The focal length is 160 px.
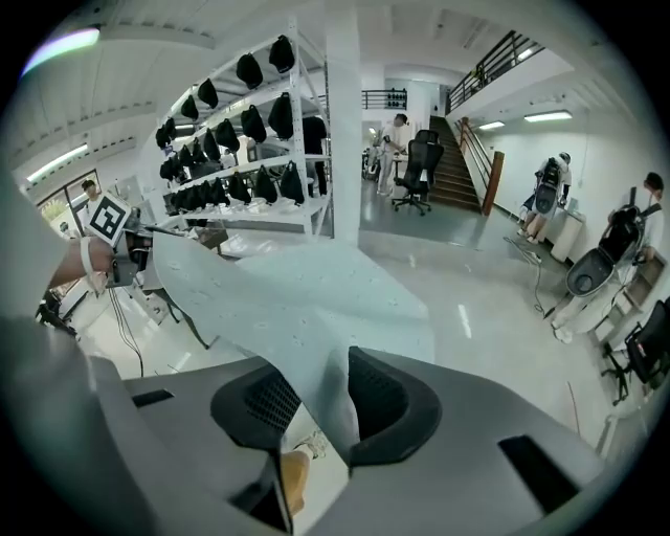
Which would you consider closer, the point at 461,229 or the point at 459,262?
the point at 459,262

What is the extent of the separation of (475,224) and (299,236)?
2.552 meters

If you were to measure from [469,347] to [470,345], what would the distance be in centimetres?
1.3

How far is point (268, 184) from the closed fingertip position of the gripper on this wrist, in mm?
1130

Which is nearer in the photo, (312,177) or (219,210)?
(219,210)

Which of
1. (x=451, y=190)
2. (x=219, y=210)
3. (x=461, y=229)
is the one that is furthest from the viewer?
(x=451, y=190)

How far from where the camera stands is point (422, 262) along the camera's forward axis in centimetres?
158.4

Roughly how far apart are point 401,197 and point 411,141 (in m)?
1.260

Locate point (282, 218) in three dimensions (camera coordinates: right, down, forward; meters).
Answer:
(-0.378, -0.388, 1.124)

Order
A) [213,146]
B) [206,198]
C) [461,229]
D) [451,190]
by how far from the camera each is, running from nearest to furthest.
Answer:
[213,146], [206,198], [461,229], [451,190]

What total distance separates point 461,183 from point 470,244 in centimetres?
241.1

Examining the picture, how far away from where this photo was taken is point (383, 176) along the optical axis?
2.865 metres

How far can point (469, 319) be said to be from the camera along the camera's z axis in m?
1.008

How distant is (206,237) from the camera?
0.834 metres

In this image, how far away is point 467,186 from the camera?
2581mm

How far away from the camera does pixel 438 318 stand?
105.7 centimetres

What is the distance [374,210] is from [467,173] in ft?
9.639

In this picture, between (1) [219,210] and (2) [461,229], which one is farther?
(2) [461,229]

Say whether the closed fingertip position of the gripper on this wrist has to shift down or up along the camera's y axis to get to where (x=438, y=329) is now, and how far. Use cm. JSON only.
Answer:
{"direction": "down", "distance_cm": 37.7}

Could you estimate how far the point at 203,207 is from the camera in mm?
1349

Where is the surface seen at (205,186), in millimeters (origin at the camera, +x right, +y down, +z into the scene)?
(-1138, -747, 1099)

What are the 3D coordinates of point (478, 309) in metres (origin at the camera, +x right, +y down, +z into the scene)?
(1.270, 0.342, 1.069)

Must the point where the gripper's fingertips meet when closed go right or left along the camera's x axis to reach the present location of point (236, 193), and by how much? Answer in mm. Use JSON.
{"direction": "left", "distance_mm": 716}

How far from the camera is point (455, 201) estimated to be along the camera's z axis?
2.549 m

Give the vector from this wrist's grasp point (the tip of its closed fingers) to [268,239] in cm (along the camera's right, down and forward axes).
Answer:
(-78.7, -43.5, 175.7)

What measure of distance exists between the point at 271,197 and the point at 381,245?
116.8 centimetres

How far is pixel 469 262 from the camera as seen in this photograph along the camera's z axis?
1.376m
